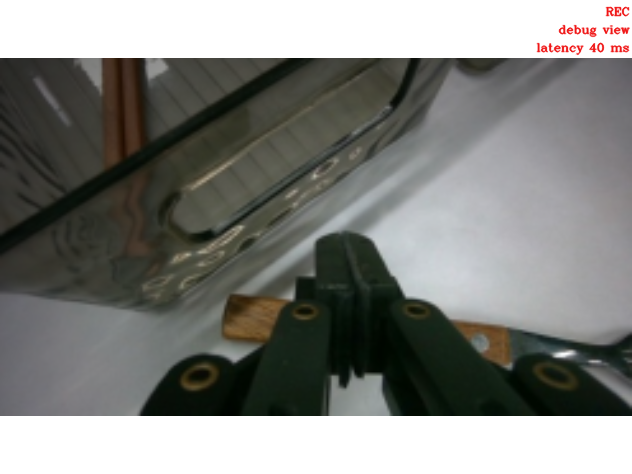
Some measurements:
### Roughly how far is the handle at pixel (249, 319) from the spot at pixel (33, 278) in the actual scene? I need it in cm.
6.5

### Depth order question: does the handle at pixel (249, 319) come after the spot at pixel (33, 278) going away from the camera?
yep

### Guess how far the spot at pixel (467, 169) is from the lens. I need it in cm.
14.2

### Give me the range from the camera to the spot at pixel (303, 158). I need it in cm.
14.1

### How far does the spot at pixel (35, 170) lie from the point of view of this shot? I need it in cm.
12.3

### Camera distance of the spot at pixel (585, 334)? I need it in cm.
12.1

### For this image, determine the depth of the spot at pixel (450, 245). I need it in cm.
13.1

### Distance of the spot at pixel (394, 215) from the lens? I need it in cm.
13.5

